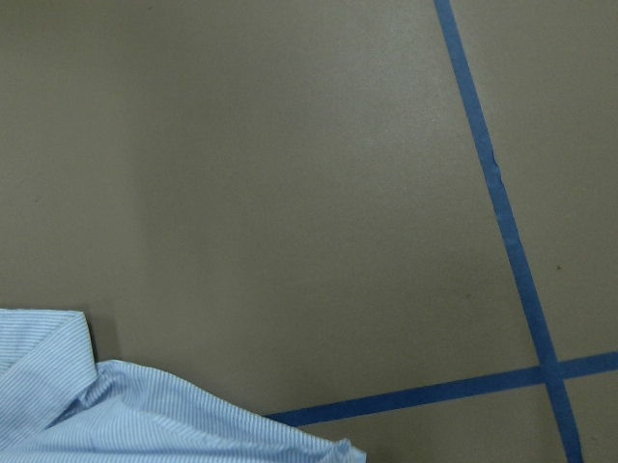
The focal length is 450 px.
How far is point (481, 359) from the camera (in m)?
0.262
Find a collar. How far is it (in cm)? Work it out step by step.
Pixel: (45, 349)
Edges: (48, 310), (48, 423)
Size in the image = 423 − 310 = 113 px
True size ≈ 7.6 cm
Depth = focal length × true size ÷ size in the image = 450 × 7.6 ÷ 113 = 30.3 cm
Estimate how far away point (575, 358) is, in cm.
25.3
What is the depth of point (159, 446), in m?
0.284
